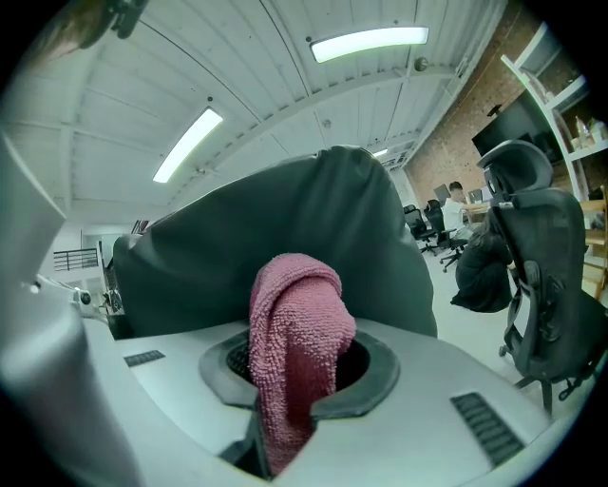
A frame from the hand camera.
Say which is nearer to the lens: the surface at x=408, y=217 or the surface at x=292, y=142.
the surface at x=292, y=142
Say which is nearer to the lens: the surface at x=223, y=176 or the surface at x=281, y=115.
the surface at x=281, y=115
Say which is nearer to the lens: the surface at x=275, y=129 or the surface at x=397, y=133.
the surface at x=275, y=129
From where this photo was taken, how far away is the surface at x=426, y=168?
about 2.91 m
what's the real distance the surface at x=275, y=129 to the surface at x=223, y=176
about 1.49 m
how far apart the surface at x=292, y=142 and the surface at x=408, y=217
about 3.04 m
